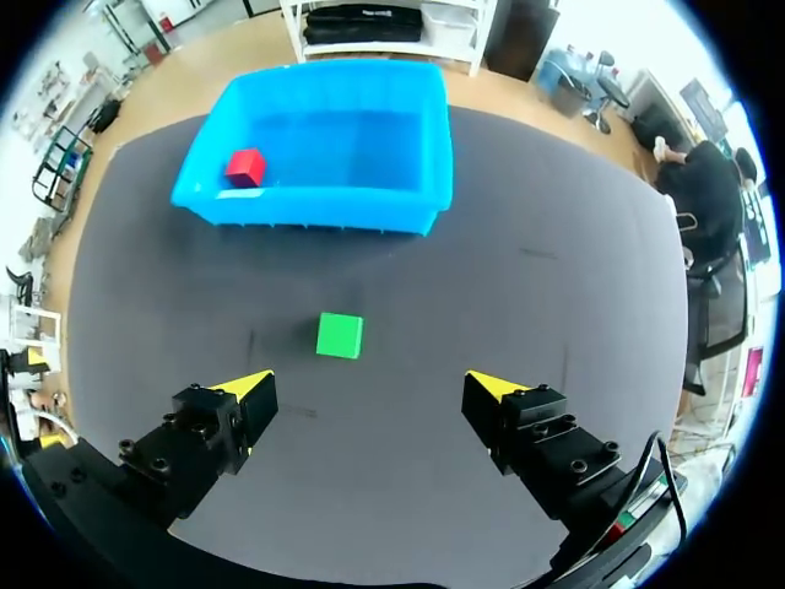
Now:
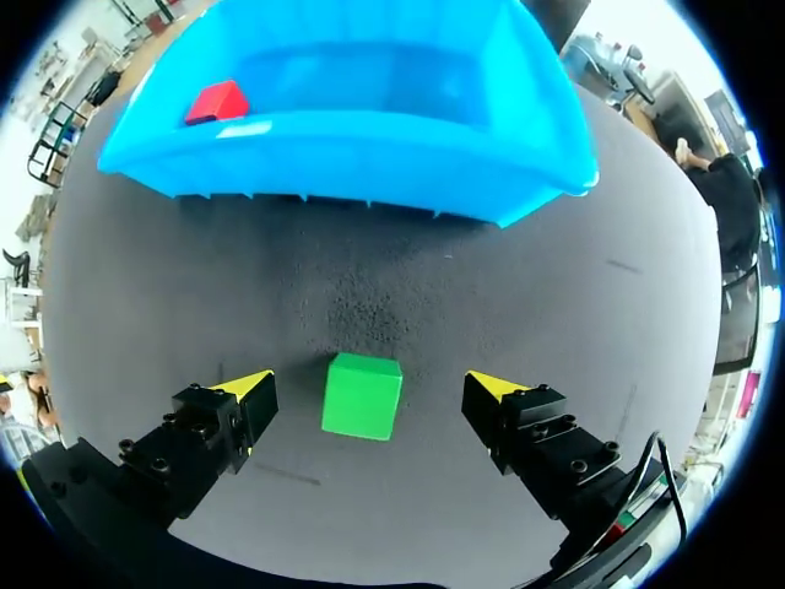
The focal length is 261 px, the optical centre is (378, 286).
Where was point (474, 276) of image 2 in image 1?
[407, 266]
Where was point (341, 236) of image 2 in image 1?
[327, 247]
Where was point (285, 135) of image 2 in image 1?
[295, 197]
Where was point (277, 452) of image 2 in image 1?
[286, 391]
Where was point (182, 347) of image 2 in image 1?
[221, 324]
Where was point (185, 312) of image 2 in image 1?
[225, 300]
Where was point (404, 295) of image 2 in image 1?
[364, 279]
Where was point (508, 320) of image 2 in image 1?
[433, 293]
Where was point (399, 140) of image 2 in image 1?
[345, 198]
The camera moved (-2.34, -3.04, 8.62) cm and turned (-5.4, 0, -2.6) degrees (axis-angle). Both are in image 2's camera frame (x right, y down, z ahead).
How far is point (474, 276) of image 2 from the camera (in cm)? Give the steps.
In image 1: (407, 266)
Lens distortion: small
Without the rotation = (407, 266) rotated by (5.4, 0, 2.6) degrees = (409, 242)
Parallax in x = 409 − 474 = -65 px
Pixels from centre = 409 − 378 = 31 px
Depth = (focal length × move right − pixels from centre × move ahead) / parallax = (261 × (-2.34) − 31 × 8.62) / (-65) = (-610.74 − 267.22) / (-65) = -877.96 / (-65) = 13.5 cm
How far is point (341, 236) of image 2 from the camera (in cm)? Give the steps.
In image 1: (327, 247)
Lens distortion: small
Without the rotation = (327, 247) rotated by (5.4, 0, 2.6) degrees = (328, 219)
Parallax in y = 219 − 236 = -17 px
Pixels from centre = 219 − 286 = -67 px
Depth = (focal length × move down − pixels from centre × move ahead) / parallax = (261 × (-3.04) − (-67) × 8.62) / (-17) = (-793.44 − (-577.54)) / (-17) = -215.9 / (-17) = 12.7 cm
